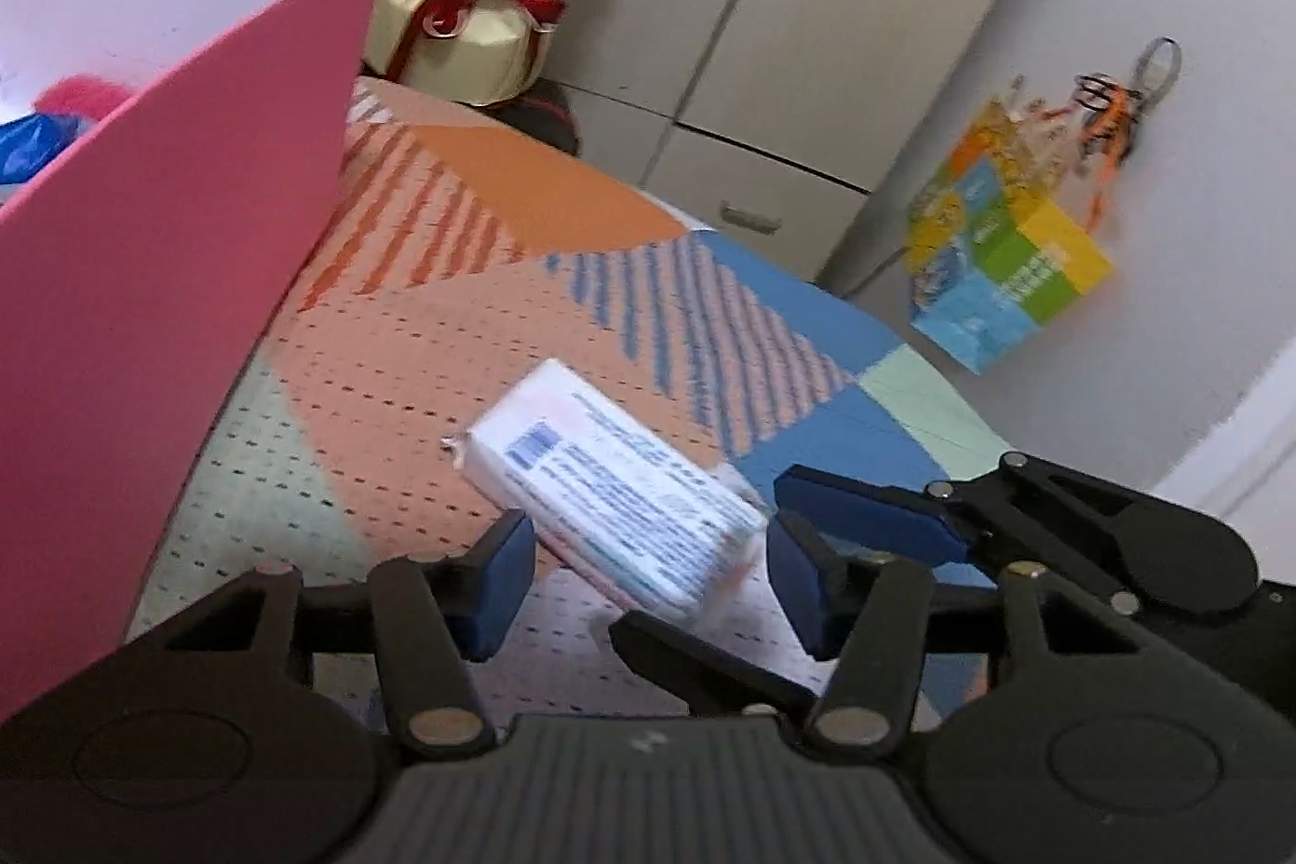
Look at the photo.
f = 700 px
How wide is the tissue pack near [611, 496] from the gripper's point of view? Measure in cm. 4.3 cm.
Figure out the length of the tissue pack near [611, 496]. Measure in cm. 8.0 cm.
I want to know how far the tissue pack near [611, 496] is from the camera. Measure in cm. 17.7 cm.
